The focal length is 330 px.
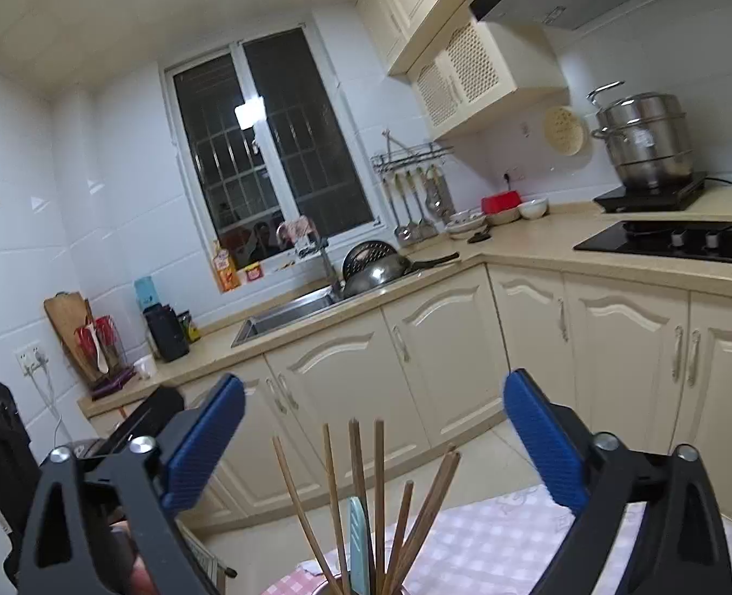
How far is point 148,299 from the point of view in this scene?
1.349 meters

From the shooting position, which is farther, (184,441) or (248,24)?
(248,24)

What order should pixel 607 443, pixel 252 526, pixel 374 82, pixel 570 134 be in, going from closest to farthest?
1. pixel 607 443
2. pixel 570 134
3. pixel 252 526
4. pixel 374 82

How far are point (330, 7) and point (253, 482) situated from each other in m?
2.435

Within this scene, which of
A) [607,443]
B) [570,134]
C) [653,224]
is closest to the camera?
[607,443]

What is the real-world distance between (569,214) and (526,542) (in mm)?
1399

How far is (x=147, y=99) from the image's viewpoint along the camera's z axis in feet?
4.144

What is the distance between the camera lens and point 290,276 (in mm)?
1623

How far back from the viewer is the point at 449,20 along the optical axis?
0.990m

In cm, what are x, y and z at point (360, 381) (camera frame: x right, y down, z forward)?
(-2.2, 29.7, 115.3)

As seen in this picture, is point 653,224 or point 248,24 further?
point 248,24

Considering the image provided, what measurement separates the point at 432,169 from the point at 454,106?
0.401 meters

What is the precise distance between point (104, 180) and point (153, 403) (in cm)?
182.0

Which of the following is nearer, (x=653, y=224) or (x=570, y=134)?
(x=653, y=224)

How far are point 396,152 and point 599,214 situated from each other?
1.043 meters

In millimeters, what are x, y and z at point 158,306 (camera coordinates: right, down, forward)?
(-975, 54, 1347)

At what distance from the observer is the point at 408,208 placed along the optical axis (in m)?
1.683

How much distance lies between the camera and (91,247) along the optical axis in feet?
3.847

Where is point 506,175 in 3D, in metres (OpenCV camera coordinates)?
(0.769, -0.661, 1.629)

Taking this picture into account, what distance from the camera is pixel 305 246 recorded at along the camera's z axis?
1.503m

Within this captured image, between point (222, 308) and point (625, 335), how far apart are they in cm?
163.2

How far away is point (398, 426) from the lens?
1223mm

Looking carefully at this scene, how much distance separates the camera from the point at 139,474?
0.059 metres
